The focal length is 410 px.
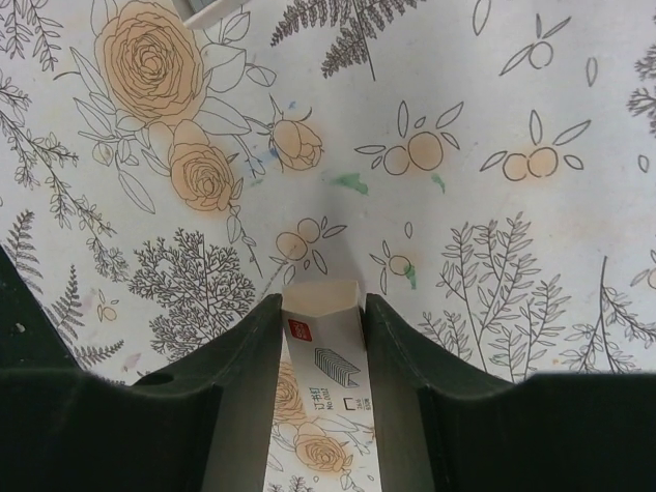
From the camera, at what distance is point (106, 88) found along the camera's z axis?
0.148 m

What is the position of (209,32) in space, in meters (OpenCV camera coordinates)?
(-0.039, -0.070, 0.133)

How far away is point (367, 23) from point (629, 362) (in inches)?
5.99

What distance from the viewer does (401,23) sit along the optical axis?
0.121 meters

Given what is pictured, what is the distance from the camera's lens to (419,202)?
0.142m

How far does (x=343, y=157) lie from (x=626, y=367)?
0.432ft

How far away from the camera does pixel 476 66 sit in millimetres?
121

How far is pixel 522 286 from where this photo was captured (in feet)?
0.481

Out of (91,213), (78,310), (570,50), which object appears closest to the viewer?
(570,50)

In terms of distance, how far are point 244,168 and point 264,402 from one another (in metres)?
0.083

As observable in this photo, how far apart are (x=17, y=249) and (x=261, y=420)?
0.529ft

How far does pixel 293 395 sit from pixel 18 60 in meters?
0.176

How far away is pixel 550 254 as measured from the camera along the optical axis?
140 mm

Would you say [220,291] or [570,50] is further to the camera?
[220,291]

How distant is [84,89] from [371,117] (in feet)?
0.350

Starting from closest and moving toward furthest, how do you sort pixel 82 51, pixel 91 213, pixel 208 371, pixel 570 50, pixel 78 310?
1. pixel 208 371
2. pixel 570 50
3. pixel 82 51
4. pixel 91 213
5. pixel 78 310

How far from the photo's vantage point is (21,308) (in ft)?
0.683

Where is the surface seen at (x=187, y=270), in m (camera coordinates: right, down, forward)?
(-0.060, 0.011, 0.174)

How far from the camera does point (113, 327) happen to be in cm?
19.7

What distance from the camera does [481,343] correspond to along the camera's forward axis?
0.160 metres

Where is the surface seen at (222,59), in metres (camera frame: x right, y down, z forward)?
(-0.035, -0.062, 0.135)

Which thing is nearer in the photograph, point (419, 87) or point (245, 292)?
point (419, 87)

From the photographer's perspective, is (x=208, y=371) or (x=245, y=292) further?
(x=245, y=292)
